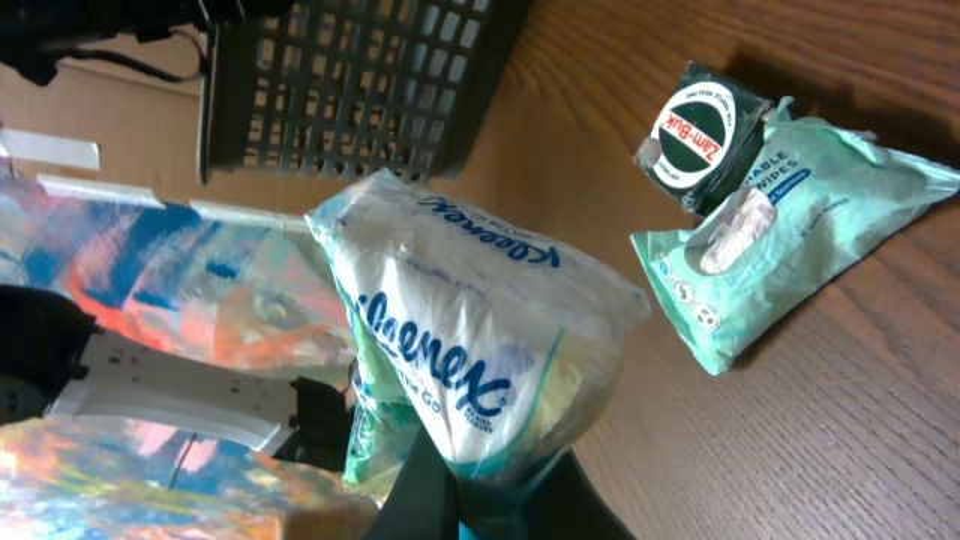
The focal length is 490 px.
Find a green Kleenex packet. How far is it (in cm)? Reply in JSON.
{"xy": [834, 189], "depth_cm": 17.9}
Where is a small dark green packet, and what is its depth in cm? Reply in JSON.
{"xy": [698, 152], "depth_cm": 24.9}
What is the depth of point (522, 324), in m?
0.073
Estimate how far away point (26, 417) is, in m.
0.367
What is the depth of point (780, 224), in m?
0.191
